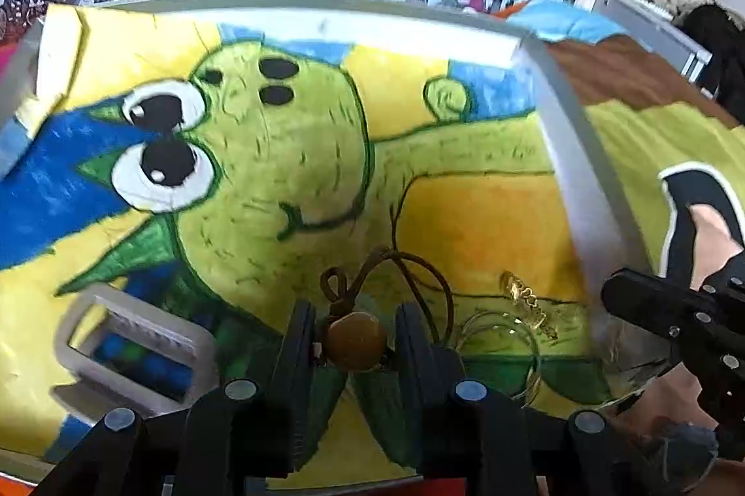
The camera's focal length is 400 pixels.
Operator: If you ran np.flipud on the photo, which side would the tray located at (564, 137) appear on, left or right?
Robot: right
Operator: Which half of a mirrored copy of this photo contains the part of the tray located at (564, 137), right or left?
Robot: left
